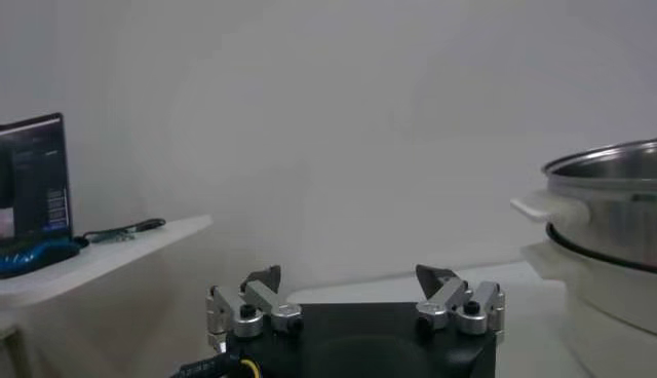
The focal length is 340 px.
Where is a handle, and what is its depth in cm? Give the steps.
Pixel: (544, 206)
Edges: (511, 202), (589, 212)
Span in the image = sqrt((589 - 511)^2 + (212 - 202)^2) = 79 px
Real span: about 7.5 cm
Distance = focal length * real span / span in the image = 340 * 7.5 / 79 = 32.3 cm
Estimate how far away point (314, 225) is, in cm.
73.3
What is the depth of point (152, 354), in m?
0.87
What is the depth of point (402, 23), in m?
0.64
